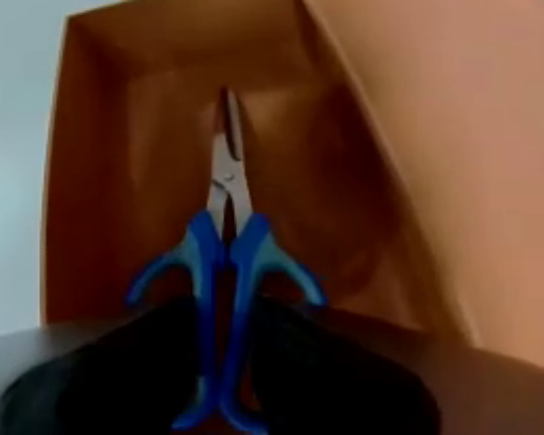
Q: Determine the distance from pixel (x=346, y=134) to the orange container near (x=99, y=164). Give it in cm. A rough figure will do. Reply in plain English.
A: Looks like 13 cm.
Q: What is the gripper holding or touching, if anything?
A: The dark gripper fingers appear to be holding the blue handles of a pair of scissors.
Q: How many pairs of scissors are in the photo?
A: One pair
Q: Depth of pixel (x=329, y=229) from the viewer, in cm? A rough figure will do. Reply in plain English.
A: Roughly 16 cm.
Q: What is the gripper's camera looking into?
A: An open orange-brown box
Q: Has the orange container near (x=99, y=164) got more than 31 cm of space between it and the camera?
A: no
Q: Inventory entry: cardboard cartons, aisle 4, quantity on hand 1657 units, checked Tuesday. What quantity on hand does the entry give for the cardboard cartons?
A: The entry gives a quantity on hand of 1657 units.
